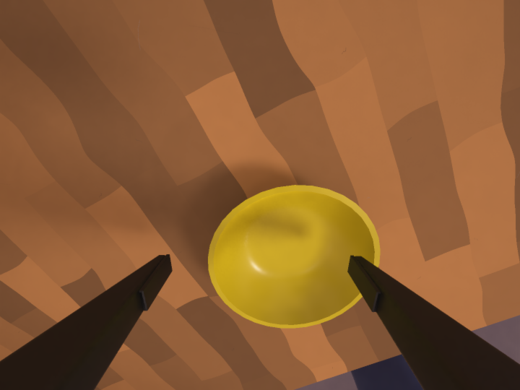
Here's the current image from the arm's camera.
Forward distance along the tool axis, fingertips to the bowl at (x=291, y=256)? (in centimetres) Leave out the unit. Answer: 2.6
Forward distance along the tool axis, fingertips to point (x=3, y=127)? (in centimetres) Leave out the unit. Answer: 2.8
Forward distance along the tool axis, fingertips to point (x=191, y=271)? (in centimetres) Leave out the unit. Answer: 3.0
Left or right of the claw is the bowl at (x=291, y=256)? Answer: right
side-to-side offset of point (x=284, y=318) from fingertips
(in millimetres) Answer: 16 right
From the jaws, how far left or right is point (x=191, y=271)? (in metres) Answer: 0.050 left
